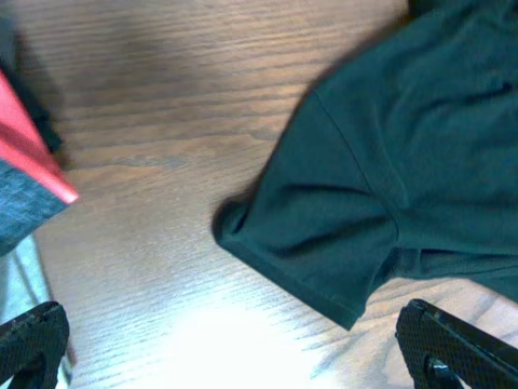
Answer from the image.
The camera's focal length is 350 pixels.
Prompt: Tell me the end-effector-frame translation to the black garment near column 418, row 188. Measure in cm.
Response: 17.1 cm right, 6.5 cm down, 22.4 cm forward

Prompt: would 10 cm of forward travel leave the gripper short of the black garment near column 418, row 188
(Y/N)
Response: Y

